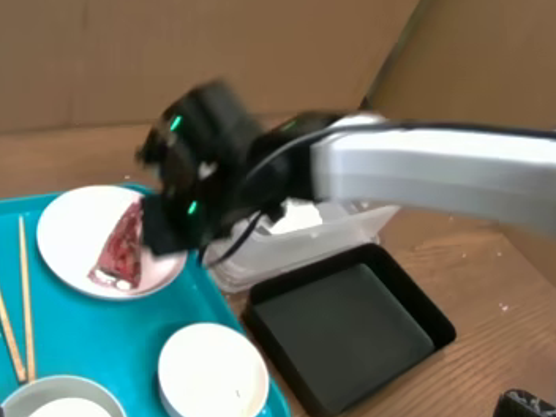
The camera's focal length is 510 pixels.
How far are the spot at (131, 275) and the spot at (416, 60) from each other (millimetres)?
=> Roughly 795 mm.
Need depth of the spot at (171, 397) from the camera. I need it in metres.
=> I'd say 0.522 m.
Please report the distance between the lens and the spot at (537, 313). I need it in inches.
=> The spot at (537, 313) sits about 35.6 in away.
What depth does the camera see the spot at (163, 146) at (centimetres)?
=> About 51.7 cm from the camera.
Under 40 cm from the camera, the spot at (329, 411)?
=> no
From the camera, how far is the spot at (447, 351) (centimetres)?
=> I'd estimate 75.3 cm.
